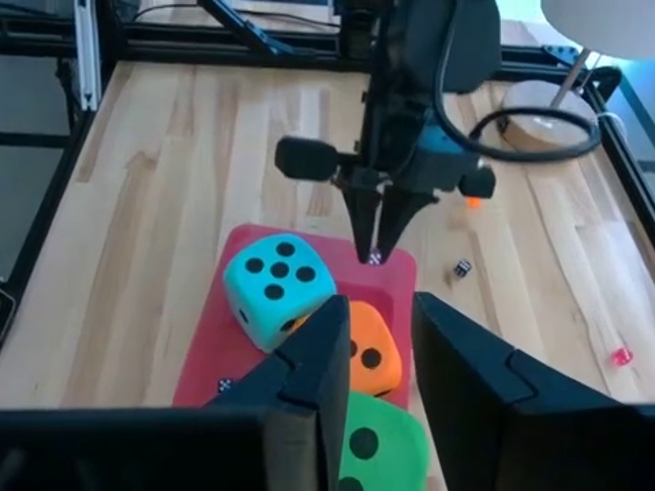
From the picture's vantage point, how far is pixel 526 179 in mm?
593

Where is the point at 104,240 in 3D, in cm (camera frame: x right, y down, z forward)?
(-24.6, -0.5, 50.1)

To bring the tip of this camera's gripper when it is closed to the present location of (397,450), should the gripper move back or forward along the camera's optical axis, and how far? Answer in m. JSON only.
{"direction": "forward", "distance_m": 0.141}

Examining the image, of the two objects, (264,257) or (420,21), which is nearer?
(420,21)

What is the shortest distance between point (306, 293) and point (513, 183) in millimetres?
356

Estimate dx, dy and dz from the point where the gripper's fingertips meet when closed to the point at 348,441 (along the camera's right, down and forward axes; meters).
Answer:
(-0.003, 0.092, 0.142)

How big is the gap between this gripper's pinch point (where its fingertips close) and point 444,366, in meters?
0.029

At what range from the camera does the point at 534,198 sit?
0.574 m

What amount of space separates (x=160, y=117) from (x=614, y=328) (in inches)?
24.43

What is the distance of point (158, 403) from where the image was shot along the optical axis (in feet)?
1.348

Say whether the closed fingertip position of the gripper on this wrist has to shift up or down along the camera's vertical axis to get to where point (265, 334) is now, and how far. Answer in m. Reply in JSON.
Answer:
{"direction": "down", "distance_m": 0.059}

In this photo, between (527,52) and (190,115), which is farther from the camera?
(527,52)

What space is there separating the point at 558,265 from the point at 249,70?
51.8cm

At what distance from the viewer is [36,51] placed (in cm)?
67.3

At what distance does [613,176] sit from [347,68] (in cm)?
42.1

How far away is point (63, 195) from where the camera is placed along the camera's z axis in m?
0.533

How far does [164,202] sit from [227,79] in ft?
0.791

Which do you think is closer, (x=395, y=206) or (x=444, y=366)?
(x=444, y=366)

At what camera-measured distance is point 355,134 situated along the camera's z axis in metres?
0.620

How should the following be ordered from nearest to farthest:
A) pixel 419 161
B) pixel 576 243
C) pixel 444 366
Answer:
pixel 444 366 < pixel 419 161 < pixel 576 243

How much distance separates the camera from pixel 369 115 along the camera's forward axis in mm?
342

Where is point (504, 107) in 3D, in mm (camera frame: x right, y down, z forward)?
(253, -199, 626)

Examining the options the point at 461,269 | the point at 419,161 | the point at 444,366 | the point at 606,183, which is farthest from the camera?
the point at 606,183

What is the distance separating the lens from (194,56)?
0.677m

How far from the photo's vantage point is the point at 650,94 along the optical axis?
214.9cm

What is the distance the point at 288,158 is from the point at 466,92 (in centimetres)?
13.3

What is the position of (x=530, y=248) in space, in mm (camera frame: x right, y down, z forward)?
(245, 4, 529)
